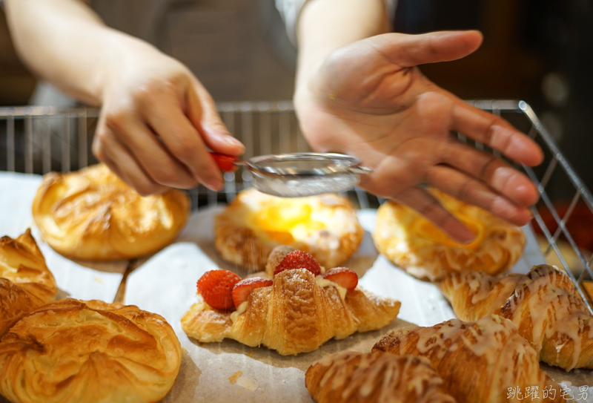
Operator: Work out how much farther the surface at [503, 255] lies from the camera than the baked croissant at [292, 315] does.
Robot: The surface at [503, 255] is 92 mm farther back.
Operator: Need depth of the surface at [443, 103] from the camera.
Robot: Depth: 491 mm.
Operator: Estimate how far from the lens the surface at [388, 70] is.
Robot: Maybe 481 mm.
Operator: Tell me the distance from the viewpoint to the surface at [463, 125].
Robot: Estimated at 489 mm.
